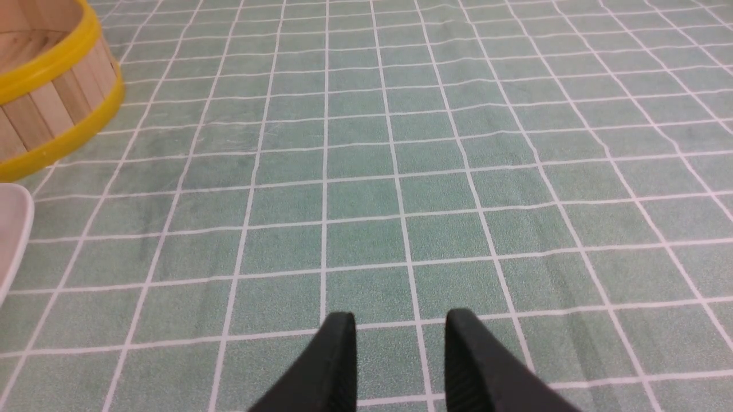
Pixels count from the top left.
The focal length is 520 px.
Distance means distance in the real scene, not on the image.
Quick check: how far is the point at <652, 281> from the point at <496, 347>? Tell me briefly.
Answer: Close to 21.3 cm.
If I drew a straight line from the point at <225, 371> to the point at <98, 213>, how long would it be? Tell me briefly.
Answer: Close to 15.6 cm.
Identify the one closer to the camera: the point at <462, 209> or the point at <225, 371>. Answer in a sentence.
Answer: The closer one is the point at <225, 371>.
I need the actual distance from the point at <638, 278> to the point at <462, 209>, not the on-screen one. Tell me briefly.
Answer: Estimated: 10.2 cm.
